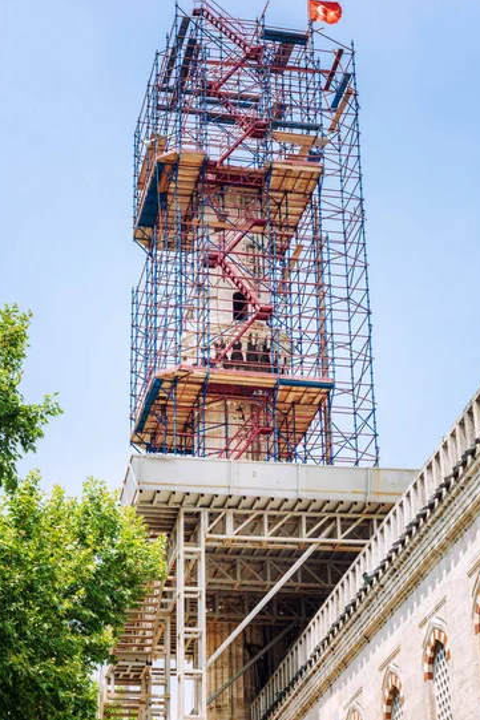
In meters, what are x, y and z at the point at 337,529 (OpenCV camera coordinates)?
(2.98, 5.21, 41.17)

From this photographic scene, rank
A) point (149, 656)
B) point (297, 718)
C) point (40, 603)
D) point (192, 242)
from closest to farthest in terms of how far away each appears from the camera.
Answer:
point (40, 603)
point (297, 718)
point (149, 656)
point (192, 242)

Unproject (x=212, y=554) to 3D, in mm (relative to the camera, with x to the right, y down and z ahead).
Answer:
(-900, 6282, 43170)

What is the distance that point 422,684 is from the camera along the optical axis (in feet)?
88.5

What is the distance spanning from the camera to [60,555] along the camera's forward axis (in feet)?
95.6

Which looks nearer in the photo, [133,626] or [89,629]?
[89,629]

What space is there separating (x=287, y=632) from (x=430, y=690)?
20402 millimetres

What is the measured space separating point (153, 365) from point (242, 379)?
13.2 ft

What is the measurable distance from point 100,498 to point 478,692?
16283mm

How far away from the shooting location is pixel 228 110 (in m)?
59.1

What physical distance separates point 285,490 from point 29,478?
966 cm

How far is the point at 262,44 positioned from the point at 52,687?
39700mm

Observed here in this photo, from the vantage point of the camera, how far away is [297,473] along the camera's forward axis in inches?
1607

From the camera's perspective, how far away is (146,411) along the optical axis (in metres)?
52.9

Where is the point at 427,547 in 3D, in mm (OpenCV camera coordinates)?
(3817, 3830, 27283)

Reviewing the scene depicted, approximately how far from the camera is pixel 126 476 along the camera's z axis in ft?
138

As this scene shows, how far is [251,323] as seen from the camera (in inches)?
2116

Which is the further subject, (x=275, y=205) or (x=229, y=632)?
(x=275, y=205)

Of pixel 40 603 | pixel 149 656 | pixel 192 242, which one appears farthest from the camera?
pixel 192 242

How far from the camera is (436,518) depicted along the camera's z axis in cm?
2674

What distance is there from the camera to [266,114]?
189ft

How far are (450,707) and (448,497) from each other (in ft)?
13.2

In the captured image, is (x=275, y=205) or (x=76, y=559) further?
(x=275, y=205)
